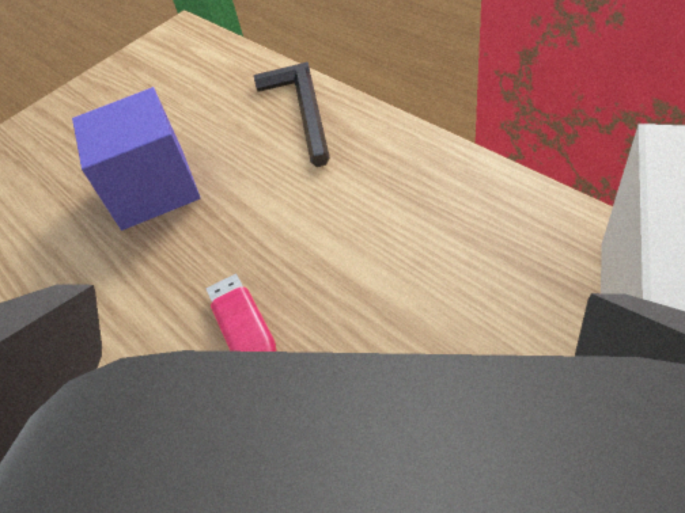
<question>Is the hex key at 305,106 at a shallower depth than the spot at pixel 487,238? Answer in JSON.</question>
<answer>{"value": false}</answer>
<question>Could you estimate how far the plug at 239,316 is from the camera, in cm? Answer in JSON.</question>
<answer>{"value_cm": 22.9}</answer>
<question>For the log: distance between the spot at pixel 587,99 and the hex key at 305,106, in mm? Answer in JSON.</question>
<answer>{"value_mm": 475}</answer>
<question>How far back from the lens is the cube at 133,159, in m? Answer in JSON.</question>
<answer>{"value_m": 0.257}</answer>
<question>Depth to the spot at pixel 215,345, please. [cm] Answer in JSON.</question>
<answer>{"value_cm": 23.3}</answer>
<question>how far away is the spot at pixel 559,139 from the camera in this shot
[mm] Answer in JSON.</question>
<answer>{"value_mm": 738}</answer>
